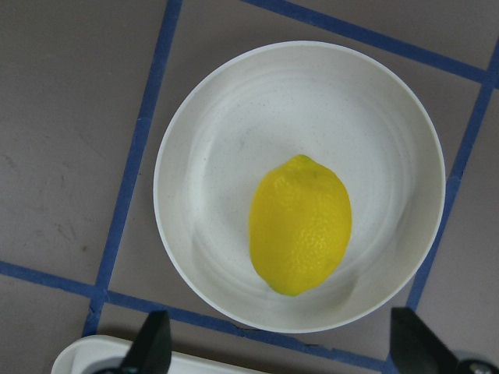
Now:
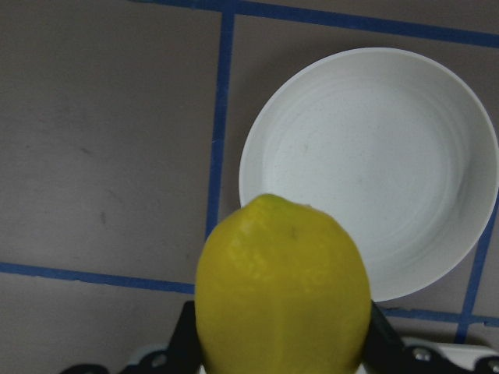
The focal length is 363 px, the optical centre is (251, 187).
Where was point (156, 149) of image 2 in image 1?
[69, 116]
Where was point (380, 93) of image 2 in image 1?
[330, 99]
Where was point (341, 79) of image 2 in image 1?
[290, 75]
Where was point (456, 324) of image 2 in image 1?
[379, 372]
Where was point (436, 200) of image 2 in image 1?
[374, 227]
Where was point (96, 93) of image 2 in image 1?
[10, 37]
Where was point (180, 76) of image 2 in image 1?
[112, 38]
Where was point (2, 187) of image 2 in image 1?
out of view
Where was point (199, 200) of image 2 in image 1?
[110, 184]
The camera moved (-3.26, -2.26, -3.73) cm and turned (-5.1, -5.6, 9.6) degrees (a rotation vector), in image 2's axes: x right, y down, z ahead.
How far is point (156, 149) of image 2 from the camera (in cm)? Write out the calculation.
Same point in image 1: (69, 116)
Lens distortion: small
Corrected for the turn = (69, 116) rotated by (5.1, 5.6, -9.6) degrees = (97, 114)
Parallax in x = 97 - 156 = -59 px
Pixels from centre = 97 - 251 = -154 px
Depth = (focal length · move right - pixels from centre · move ahead) / parallax = (363 · (-3.26) - (-154) · (-3.73)) / (-59) = (-1183.38 - 574.42) / (-59) = -1757.8 / (-59) = 29.8 cm
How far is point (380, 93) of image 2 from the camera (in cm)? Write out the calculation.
Same point in image 1: (330, 99)
Lens distortion: small
Corrected for the turn = (330, 99) rotated by (5.1, 5.6, -9.6) degrees = (351, 46)
Parallax in y = 46 - 93 = -47 px
Pixels from centre = 46 - 187 = -141 px
Depth = (focal length · move down - pixels from centre · move ahead) / parallax = (363 · (-2.26) - (-141) · (-3.73)) / (-47) = (-820.38 - 525.93) / (-47) = -1346.31 / (-47) = 28.6 cm
